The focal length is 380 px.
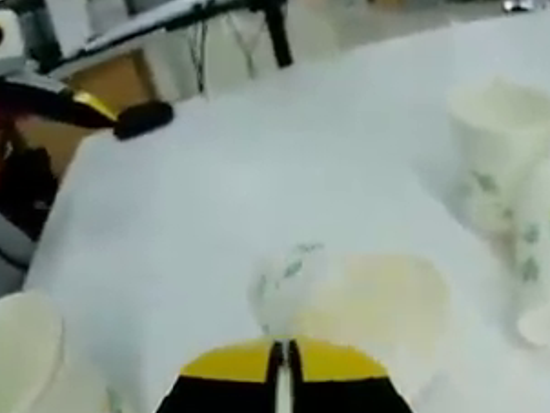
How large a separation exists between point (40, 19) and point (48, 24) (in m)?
0.168

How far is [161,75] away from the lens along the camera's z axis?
2.203m

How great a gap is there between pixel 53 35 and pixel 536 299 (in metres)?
6.813

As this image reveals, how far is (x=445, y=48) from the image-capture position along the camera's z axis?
56.5 cm

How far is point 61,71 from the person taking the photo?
1.551 metres

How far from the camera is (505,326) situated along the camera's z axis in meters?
0.174

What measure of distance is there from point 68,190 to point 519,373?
0.488 meters

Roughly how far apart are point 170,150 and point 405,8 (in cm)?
481.4

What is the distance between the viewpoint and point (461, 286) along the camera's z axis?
20.5 cm

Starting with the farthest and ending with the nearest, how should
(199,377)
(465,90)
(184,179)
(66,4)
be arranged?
1. (66,4)
2. (184,179)
3. (465,90)
4. (199,377)

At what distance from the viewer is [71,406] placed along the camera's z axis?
4.69 inches

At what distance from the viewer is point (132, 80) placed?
173.8cm

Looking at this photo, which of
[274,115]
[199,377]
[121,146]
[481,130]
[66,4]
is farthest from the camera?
[66,4]

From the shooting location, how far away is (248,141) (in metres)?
0.426

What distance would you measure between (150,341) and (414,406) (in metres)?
0.158

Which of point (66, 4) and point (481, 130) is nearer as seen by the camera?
point (481, 130)

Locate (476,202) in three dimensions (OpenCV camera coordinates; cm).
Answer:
(12.9, 0.0, 22.6)

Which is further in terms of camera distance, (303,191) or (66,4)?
(66,4)

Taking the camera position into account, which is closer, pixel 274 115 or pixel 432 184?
pixel 432 184

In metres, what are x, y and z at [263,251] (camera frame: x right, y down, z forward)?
(-0.008, 0.032, 0.273)

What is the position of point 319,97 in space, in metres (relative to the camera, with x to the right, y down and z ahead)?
(0.058, -0.141, 0.486)

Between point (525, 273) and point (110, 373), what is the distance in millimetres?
236

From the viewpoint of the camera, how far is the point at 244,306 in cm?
23.5
